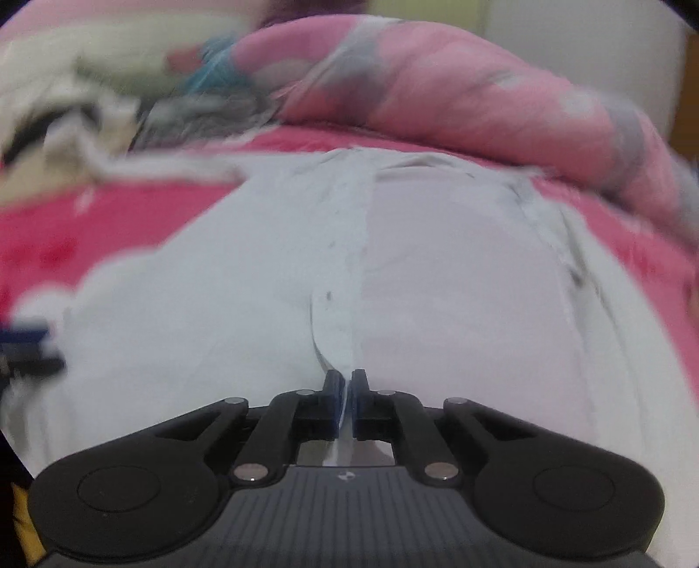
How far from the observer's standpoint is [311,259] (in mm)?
251

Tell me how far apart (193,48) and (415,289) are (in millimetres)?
1301

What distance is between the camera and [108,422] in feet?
0.412

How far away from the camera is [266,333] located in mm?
189

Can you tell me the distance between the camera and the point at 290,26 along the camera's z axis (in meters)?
0.502

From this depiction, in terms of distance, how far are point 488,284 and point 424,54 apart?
0.502 m

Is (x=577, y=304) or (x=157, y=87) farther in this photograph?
(x=157, y=87)

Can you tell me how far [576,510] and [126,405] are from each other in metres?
0.185

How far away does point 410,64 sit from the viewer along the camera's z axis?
0.482 metres

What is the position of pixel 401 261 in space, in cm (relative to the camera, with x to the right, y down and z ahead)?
(4.4, -3.1, 26.2)

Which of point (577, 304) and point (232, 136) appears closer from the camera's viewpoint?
point (577, 304)

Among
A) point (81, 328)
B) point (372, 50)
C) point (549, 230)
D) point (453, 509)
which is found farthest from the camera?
point (372, 50)

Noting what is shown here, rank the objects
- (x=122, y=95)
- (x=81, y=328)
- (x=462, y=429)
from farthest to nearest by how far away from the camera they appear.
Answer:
1. (x=122, y=95)
2. (x=81, y=328)
3. (x=462, y=429)

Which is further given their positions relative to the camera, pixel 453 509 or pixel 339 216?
pixel 339 216

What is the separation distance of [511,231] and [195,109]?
580 millimetres

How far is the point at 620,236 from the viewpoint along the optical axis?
420 millimetres

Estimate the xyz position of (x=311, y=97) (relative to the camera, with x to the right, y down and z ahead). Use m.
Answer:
(-0.071, -0.402, 0.558)

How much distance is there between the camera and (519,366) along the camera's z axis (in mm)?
184

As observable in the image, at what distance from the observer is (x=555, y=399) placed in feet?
0.535

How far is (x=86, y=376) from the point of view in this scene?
0.142m

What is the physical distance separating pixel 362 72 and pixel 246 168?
0.338 meters

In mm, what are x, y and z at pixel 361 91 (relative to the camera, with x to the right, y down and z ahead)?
(27, -394, 528)

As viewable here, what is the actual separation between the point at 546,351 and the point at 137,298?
11.43 inches
